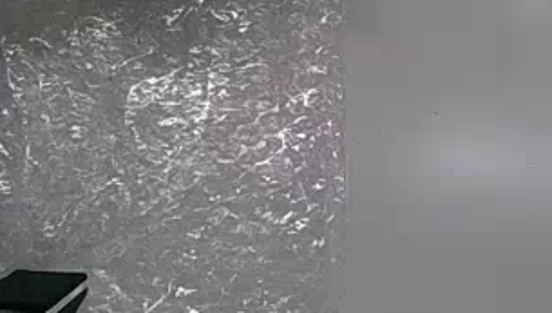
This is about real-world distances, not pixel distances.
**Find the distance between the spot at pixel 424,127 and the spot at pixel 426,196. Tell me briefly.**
About 1.8 inches apart.

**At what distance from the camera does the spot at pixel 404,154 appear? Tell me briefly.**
9.7 inches, roughly.

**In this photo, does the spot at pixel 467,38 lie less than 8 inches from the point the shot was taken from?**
Nope

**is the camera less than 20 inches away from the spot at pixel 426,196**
Yep

